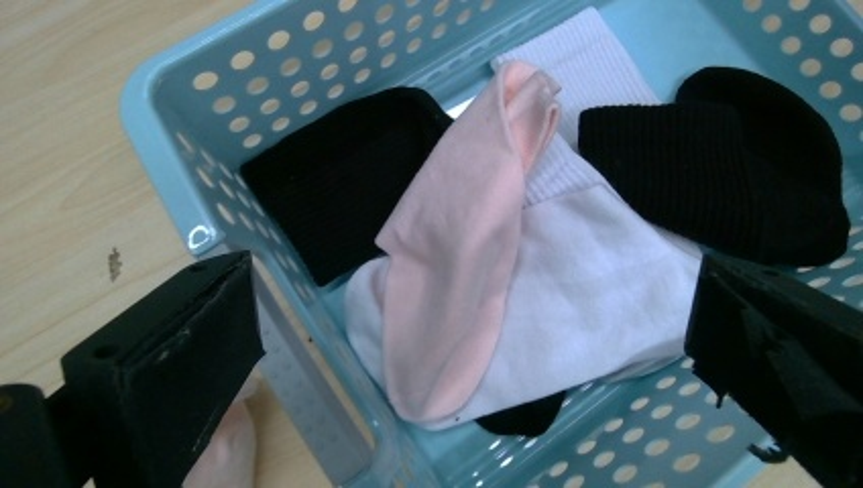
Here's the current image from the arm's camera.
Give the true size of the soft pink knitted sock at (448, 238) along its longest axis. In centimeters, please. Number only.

14.9

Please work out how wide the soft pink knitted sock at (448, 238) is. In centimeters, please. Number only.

5.7

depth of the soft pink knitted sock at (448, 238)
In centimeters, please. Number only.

17.5

